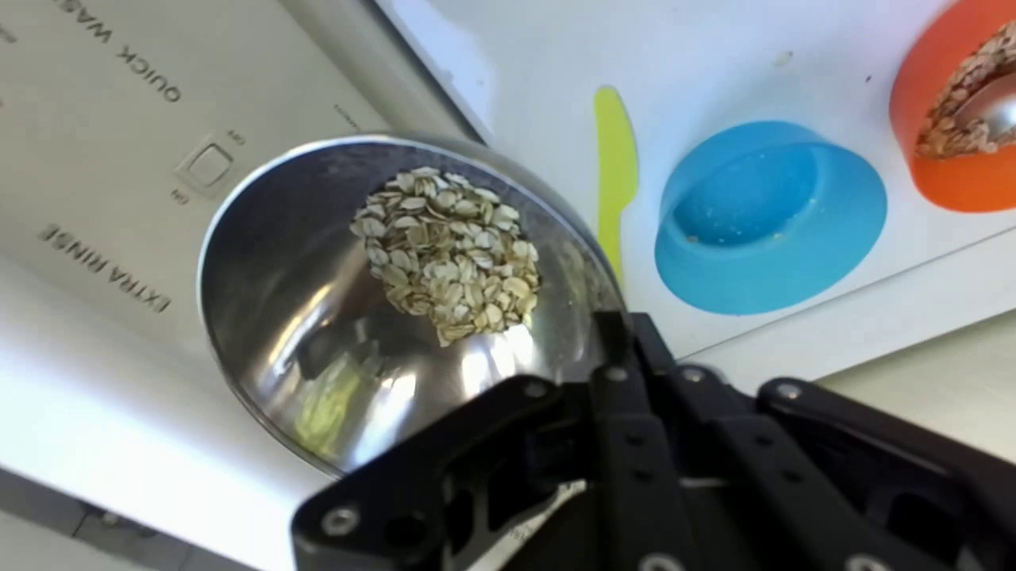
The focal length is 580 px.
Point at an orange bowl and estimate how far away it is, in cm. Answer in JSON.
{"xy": [960, 187], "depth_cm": 31.2}
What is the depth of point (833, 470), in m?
0.110
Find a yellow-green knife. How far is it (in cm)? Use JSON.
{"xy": [614, 174], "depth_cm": 34.1}
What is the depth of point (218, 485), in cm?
23.6
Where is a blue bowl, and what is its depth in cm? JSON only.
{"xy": [761, 277], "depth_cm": 36.3}
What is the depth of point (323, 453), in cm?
19.6
